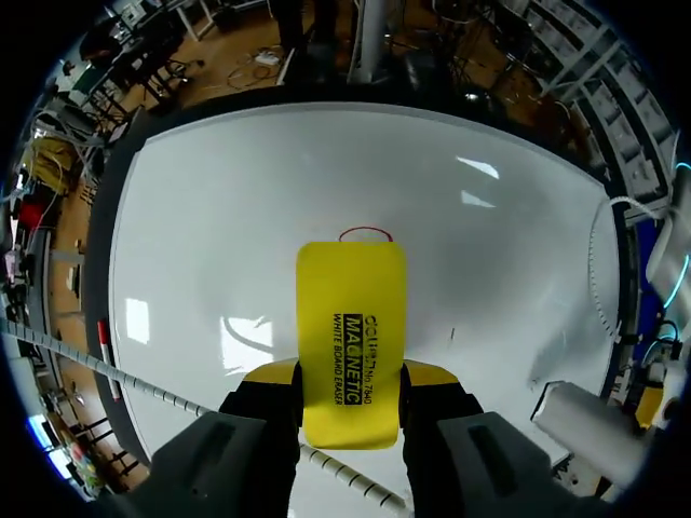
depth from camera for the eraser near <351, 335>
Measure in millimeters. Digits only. 92
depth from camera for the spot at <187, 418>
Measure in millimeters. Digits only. 176
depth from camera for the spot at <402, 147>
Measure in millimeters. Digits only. 207
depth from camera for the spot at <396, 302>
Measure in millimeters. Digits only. 94
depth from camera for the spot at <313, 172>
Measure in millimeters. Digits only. 204
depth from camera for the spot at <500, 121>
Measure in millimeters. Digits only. 214
